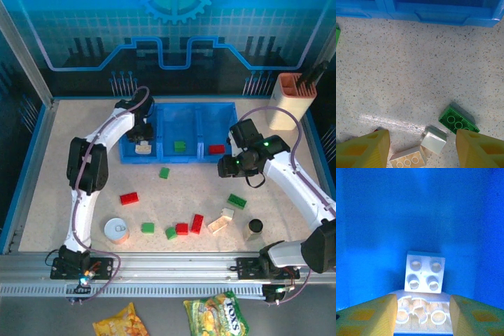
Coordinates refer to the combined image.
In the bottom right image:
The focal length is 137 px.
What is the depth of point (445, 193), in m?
0.118
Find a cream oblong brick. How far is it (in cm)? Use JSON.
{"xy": [421, 316], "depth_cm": 11.6}
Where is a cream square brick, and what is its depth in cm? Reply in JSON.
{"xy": [425, 272], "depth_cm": 11.0}
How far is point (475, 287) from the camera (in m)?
0.135
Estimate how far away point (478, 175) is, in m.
0.116
